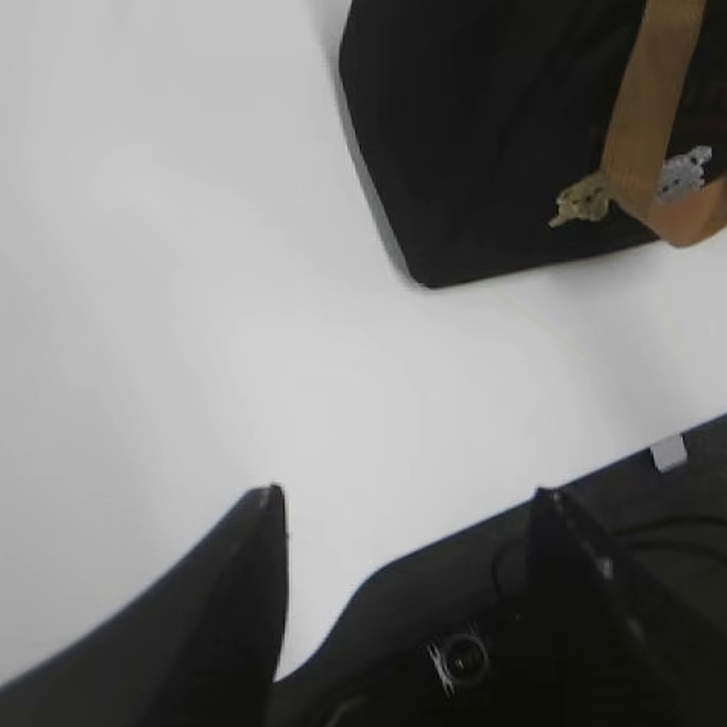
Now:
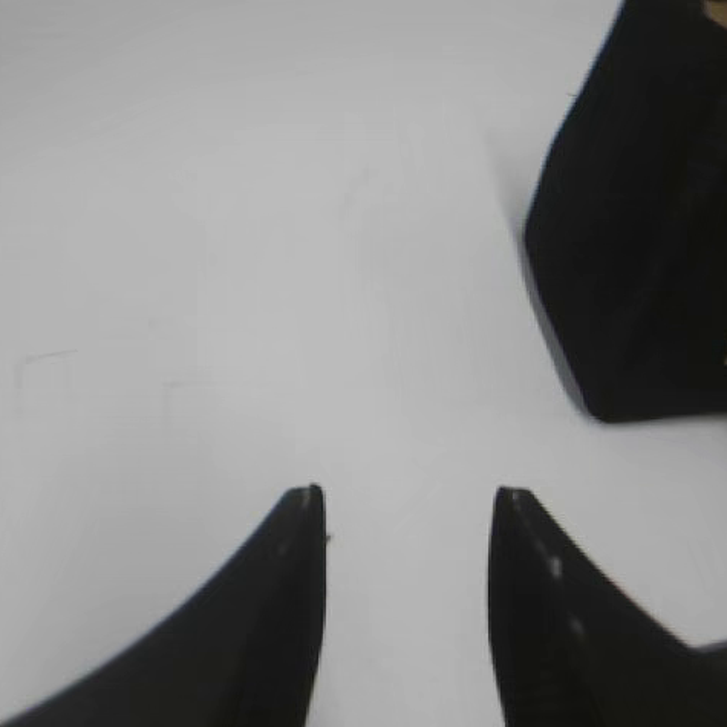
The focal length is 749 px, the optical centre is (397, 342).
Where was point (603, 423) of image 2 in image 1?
[428, 288]
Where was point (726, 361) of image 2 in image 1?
[550, 223]
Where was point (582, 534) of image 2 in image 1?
[408, 413]
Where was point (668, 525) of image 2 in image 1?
[492, 391]
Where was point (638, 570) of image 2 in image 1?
[465, 442]
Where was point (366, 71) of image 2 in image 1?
out of view
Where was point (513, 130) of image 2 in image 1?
out of view
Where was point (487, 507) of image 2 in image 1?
[309, 397]
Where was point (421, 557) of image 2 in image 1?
[241, 463]
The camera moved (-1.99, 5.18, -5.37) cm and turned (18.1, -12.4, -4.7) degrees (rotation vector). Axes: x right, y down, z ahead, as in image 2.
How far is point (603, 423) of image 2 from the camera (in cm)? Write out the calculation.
Same point in image 1: (428, 288)
Lens distortion: small
Corrected for the turn = (428, 288) rotated by (-18.1, 12.4, 4.7) degrees = (594, 541)
Shift in y = 541 - 423 = 118 px
Pixels from centre = 541 - 342 = 199 px
Depth = (focal length × move down - pixels from centre × move ahead) / shift = (749 × 5.18 - 199 × (-5.37)) / 118 = (3879.82 - (-1068.63)) / 118 = 4948.45 / 118 = 41.9 cm
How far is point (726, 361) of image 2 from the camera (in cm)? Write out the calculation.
Same point in image 1: (550, 223)
Lens distortion: small
Corrected for the turn = (550, 223) rotated by (-18.1, 12.4, 4.7) degrees = (731, 483)
Shift in y = 483 - 361 = 122 px
Pixels from centre = 483 - 342 = 141 px
Depth = (focal length × move down - pixels from centre × move ahead) / shift = (749 × 5.18 - 141 × (-5.37)) / 122 = (3879.82 - (-757.17)) / 122 = 4636.99 / 122 = 38.0 cm
